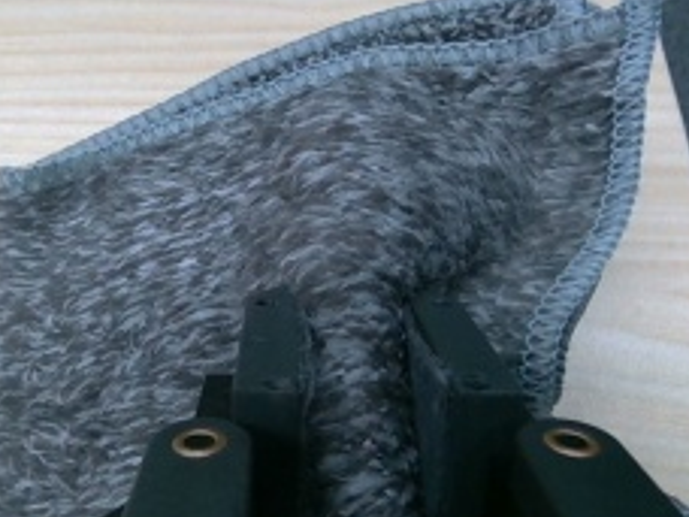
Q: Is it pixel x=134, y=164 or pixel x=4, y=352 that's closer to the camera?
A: pixel x=4, y=352
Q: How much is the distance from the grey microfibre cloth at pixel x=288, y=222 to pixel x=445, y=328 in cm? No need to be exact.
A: 4 cm
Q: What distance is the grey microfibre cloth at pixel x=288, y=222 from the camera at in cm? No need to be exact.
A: 12 cm
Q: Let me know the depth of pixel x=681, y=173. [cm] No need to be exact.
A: 18 cm
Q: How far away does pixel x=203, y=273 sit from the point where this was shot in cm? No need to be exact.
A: 13 cm
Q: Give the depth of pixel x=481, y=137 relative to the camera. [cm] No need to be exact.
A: 15 cm
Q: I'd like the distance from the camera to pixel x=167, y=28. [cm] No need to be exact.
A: 22 cm
